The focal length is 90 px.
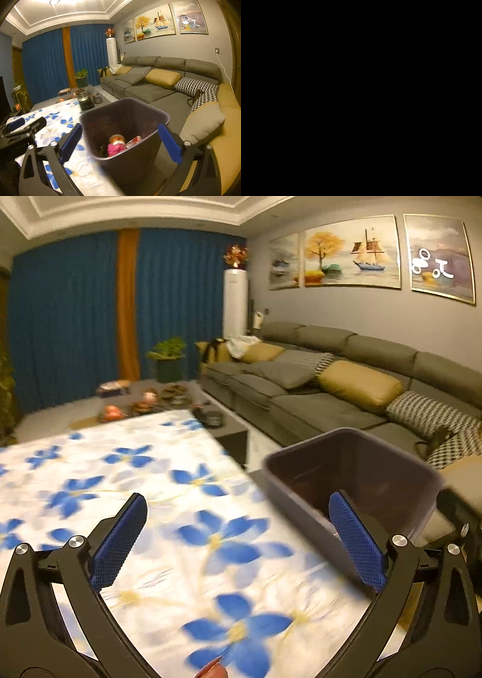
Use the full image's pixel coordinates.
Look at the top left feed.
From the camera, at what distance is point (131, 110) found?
0.40 m

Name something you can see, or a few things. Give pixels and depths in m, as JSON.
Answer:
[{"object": "red-and-white wrapper", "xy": [134, 139], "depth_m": 0.368}, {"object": "grey fabric sofa", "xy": [150, 90], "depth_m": 1.335}, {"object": "printed paper cup", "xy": [117, 138], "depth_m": 0.372}, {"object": "crumpled pink plastic bag", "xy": [115, 148], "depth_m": 0.310}]

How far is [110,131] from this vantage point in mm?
394

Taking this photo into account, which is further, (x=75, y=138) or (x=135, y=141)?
(x=135, y=141)

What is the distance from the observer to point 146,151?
20.9 cm

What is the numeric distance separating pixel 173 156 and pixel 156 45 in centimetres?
224.9

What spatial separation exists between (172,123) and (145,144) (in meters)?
0.56

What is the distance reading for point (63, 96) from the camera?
54.35 inches

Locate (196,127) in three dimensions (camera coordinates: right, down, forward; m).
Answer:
(0.361, 0.133, 0.314)

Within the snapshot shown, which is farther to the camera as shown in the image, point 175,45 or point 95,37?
point 95,37

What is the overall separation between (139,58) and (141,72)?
632 mm

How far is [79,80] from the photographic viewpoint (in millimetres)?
1242

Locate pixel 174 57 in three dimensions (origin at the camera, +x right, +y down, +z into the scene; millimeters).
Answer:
(1028, -764, 1399)

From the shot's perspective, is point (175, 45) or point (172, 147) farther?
point (175, 45)

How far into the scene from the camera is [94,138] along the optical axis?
0.35 meters

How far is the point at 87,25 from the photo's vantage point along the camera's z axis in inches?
96.38

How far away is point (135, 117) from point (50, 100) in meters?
3.12

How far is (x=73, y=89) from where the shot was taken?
1.79 meters
